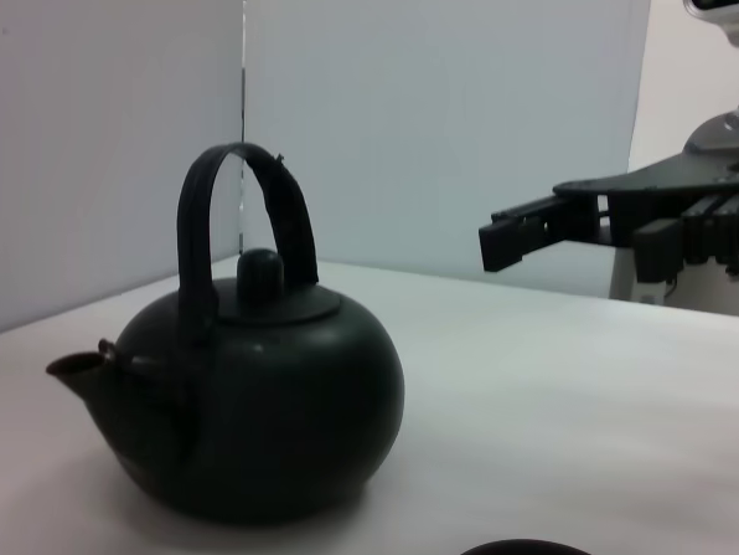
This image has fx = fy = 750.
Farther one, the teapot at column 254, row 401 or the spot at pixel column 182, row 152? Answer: the spot at pixel column 182, row 152
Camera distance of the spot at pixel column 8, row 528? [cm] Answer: 30.9 cm
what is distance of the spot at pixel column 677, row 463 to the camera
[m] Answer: 0.398 m
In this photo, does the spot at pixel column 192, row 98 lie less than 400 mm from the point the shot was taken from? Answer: no
